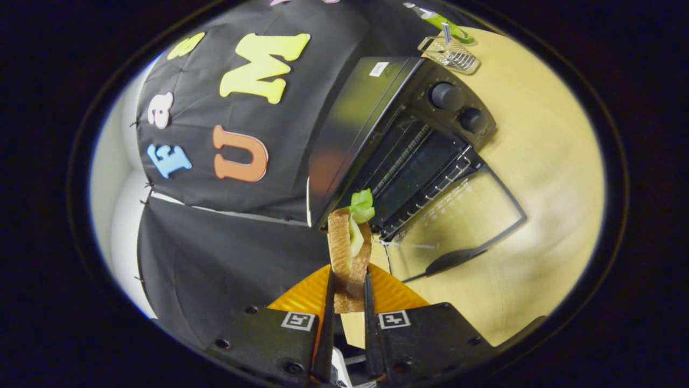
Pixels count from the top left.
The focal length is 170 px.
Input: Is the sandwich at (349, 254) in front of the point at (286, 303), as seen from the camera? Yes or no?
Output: no
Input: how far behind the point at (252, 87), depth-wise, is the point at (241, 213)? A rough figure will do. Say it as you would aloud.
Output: forty-eight centimetres
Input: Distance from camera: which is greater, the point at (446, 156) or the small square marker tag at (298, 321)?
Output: the point at (446, 156)
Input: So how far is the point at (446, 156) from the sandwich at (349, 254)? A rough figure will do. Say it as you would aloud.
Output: twenty-five centimetres
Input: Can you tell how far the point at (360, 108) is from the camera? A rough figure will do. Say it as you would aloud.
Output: twenty-one centimetres
